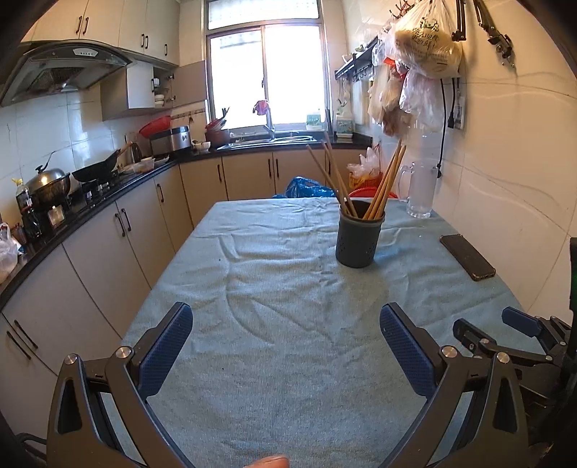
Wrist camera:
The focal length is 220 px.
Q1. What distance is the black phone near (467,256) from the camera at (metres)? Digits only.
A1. 0.364

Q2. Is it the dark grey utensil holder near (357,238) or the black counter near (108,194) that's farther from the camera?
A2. black counter

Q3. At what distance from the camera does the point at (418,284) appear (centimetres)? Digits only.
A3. 33.0

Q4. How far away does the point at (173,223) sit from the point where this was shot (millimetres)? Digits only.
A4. 1425

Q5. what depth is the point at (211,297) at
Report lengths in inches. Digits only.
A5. 13.0

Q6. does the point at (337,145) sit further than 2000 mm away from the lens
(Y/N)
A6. N

